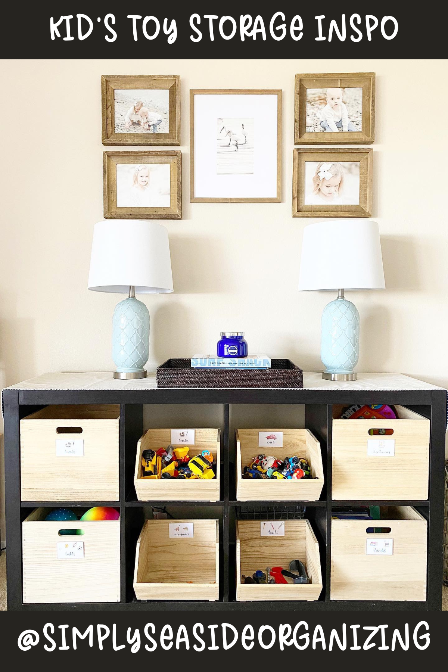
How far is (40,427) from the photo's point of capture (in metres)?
1.44

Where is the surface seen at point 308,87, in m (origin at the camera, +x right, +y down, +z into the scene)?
(0.35, -1.03, 1.81)

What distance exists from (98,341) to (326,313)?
950mm

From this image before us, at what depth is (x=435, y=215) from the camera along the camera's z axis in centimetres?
183

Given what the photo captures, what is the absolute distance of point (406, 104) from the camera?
182 cm

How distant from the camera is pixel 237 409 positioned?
186cm

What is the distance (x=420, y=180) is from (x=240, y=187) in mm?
753

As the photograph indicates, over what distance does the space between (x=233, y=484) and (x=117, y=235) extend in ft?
3.14

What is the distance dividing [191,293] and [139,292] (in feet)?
0.73

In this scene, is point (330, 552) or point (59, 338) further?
point (59, 338)

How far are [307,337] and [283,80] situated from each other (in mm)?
1072

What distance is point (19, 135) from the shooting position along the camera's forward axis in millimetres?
1832

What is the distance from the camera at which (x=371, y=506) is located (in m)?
1.59

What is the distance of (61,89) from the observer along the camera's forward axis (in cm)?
183

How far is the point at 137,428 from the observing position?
1.71 meters

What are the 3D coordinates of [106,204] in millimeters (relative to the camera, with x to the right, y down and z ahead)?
(-484, -546, 1812)

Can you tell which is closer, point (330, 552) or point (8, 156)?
point (330, 552)

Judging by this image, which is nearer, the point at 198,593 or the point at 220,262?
the point at 198,593

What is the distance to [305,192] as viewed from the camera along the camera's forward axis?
1825 millimetres

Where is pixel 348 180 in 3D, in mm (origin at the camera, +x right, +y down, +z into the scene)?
(519, -648, 1821)

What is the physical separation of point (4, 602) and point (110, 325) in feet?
3.54
